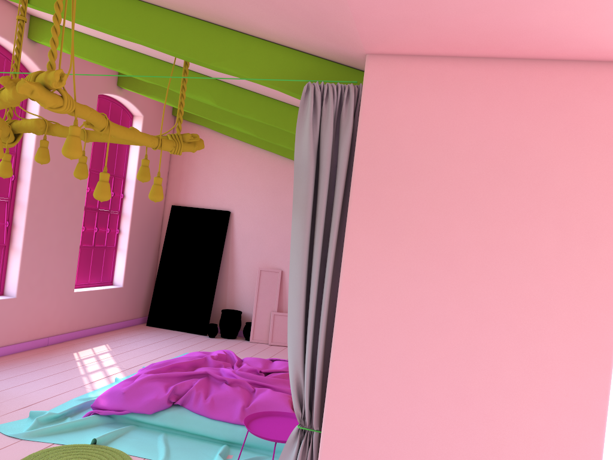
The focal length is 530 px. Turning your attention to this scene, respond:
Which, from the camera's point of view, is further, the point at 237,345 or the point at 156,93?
the point at 237,345

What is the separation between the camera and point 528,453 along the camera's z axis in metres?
2.71

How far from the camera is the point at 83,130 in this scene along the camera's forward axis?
152 inches

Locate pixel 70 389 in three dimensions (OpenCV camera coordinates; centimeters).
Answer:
(-249, 161, 559)

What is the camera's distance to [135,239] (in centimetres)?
909

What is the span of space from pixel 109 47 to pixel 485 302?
17.1 ft

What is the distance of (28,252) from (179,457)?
3.87m

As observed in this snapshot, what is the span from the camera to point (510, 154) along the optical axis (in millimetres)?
2782

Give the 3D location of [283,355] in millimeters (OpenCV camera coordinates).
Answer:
(-364, 1884, 8385)

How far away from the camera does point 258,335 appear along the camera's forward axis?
9.10m

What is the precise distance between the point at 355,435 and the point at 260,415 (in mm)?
1457

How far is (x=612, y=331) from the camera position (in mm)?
2636

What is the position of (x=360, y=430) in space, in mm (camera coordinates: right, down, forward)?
(294, 1070, 2917)

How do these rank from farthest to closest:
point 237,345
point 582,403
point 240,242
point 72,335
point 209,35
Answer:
point 240,242 → point 237,345 → point 72,335 → point 209,35 → point 582,403

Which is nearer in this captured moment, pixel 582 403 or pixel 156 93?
pixel 582 403

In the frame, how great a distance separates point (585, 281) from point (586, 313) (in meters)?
0.16

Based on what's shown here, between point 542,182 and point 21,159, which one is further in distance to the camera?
point 21,159

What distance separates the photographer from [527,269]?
2.74 m

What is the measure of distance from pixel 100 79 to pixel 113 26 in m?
4.35

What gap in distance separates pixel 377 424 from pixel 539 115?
185cm

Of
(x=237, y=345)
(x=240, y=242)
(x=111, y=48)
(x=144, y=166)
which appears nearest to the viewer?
(x=144, y=166)

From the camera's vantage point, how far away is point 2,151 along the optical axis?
2835 mm

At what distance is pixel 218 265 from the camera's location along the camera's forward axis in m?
9.36
